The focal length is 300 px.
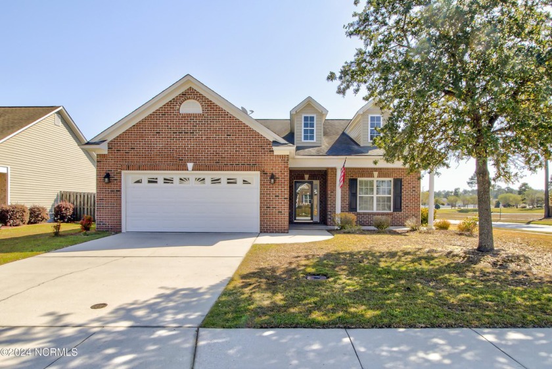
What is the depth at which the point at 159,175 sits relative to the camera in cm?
1155

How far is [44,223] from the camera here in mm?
15430

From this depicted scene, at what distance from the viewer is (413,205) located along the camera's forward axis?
45.5 feet

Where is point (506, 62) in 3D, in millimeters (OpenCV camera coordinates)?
(4857, -2557, 6402)

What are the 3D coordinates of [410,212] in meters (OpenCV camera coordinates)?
(6.14, 1.29, 13.91)

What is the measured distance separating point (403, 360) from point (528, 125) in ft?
19.8

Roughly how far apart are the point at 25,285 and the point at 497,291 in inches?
310

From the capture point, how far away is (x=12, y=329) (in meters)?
3.58

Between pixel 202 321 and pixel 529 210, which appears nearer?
pixel 202 321

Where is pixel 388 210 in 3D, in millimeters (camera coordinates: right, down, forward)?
(5177, 1207, 13984)

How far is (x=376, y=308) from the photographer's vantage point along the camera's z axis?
4184 mm

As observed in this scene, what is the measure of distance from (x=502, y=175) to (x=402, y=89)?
4.36 metres

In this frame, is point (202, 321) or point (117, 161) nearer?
point (202, 321)

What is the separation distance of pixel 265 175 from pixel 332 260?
518 centimetres

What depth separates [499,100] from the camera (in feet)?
21.0

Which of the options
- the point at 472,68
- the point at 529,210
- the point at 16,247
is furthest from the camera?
the point at 529,210

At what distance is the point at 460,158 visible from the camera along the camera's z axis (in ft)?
28.7

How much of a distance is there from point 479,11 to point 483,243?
18.7 feet

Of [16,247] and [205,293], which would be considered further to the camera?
[16,247]

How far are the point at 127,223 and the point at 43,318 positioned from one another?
26.5ft

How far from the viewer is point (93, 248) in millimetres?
8305

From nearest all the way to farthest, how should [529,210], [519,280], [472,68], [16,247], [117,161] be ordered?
[519,280], [472,68], [16,247], [117,161], [529,210]

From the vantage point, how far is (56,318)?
3.87m
